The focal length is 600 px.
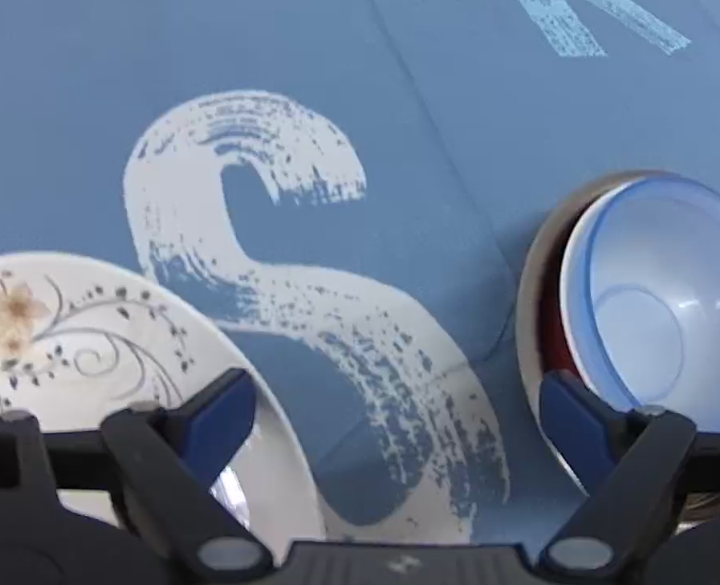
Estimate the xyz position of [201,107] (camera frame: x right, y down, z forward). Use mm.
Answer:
(-75, -84, 263)

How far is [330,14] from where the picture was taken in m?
0.295

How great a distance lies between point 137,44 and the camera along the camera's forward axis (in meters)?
0.273

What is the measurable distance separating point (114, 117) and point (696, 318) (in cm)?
27.3

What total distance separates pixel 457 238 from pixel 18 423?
198 millimetres

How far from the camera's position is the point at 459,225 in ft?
0.840

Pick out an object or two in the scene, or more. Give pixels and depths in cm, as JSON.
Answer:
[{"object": "blue tablecloth", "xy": [262, 21], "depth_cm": 28.7}, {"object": "red bowl", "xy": [551, 334], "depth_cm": 18.6}]

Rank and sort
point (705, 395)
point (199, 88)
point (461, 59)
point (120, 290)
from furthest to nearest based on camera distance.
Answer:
1. point (461, 59)
2. point (199, 88)
3. point (705, 395)
4. point (120, 290)

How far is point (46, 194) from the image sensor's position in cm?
23.6

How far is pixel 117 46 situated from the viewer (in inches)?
10.66

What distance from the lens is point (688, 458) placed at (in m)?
0.085

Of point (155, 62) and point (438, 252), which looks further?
point (155, 62)

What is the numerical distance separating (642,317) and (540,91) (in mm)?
136

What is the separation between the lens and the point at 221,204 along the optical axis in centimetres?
24.6

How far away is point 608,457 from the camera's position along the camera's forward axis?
0.340ft

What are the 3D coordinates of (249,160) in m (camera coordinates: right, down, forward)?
(-0.049, -0.057, 0.255)

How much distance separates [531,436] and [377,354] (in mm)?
69

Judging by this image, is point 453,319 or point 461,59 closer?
point 453,319
